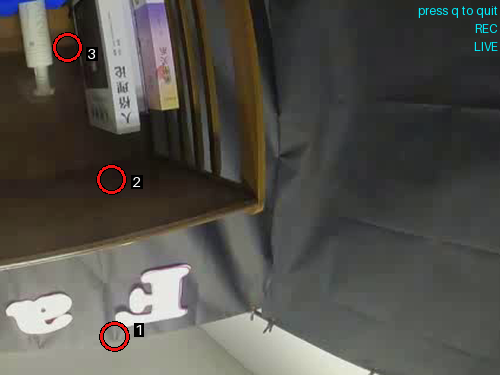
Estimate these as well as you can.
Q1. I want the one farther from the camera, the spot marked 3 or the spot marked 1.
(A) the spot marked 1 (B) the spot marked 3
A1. (A) the spot marked 1

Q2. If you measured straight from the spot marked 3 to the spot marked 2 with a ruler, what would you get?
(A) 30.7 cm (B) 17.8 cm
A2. (A) 30.7 cm

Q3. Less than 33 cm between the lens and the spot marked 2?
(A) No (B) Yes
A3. (A) No

